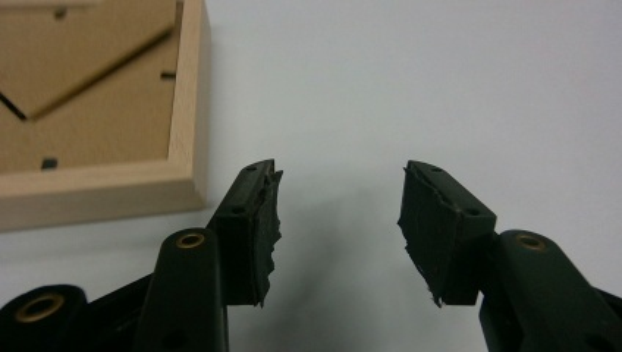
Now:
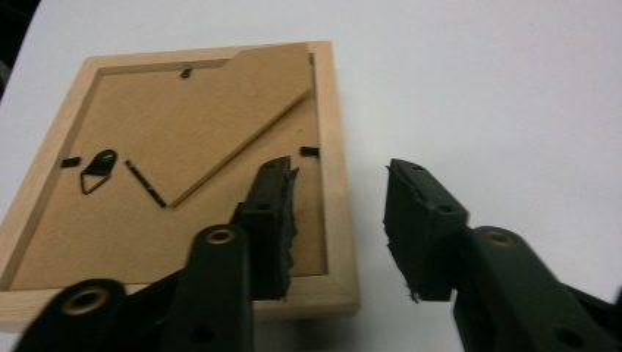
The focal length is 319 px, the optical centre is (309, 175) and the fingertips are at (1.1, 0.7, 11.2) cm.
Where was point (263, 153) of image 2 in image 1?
[129, 79]
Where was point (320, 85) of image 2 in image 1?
[185, 24]
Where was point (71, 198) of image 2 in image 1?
out of view
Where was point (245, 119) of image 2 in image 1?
[110, 47]
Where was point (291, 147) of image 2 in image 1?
[154, 73]
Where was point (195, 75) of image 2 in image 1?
[68, 16]
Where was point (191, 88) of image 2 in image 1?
[63, 27]
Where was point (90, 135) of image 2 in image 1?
out of view
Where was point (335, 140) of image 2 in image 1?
[192, 64]
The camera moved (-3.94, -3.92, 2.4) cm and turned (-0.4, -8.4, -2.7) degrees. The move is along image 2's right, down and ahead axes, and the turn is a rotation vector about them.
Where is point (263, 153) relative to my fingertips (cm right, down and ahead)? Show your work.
Same point in image 1: (129, 79)
Lens distortion: small
Corrected for the turn = (129, 79) rotated by (0.4, 8.4, 2.7) degrees = (190, 76)
Disparity in y = 76 - 153 = -77 px
Pixels from centre = 76 - 175 = -99 px
Depth = (focal length · move down - pixels from centre · move ahead) / disparity = (319 · (-3.92) - (-99) · 2.4) / (-77) = (-1250.48 - (-237.6)) / (-77) = -1012.88 / (-77) = 13.2 cm
Right of the camera = (x - centre x) · depth / focal length = (263 - 309) · 13.2 / 319 = -1.9 cm
Down from the camera = (y - centre y) · depth / focal length = (153 - 175) · 13.2 / 319 = -0.9 cm
Offset = (right, down, depth) - fingertips = (-1.9, -0.9, 13.2) - (1.1, 0.7, 11.2) = (-3.0, -1.6, 2.0) cm
Between the fingers? no
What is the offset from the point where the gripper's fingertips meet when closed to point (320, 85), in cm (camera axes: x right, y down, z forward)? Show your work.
Same point in image 1: (185, 24)
Lens distortion: small
Corrected for the turn = (185, 24) rotated by (0.4, 8.4, 2.7) degrees = (243, 23)
Disparity in x = 243 - 320 = -77 px
Pixels from centre = 243 - 309 = -66 px
Depth = (focal length · move right - pixels from centre · move ahead) / disparity = (319 · (-3.94) - (-66) · 2.4) / (-77) = (-1256.86 - (-158.4)) / (-77) = -1098.46 / (-77) = 14.3 cm
Right of the camera = (x - centre x) · depth / focal length = (320 - 309) · 14.3 / 319 = 0.5 cm
Down from the camera = (y - centre y) · depth / focal length = (85 - 175) · 14.3 / 319 = -4.0 cm
Offset = (right, down, depth) - fingertips = (0.5, -4.0, 14.3) - (1.1, 0.7, 11.2) = (-0.6, -4.7, 3.1) cm
Between the fingers? no
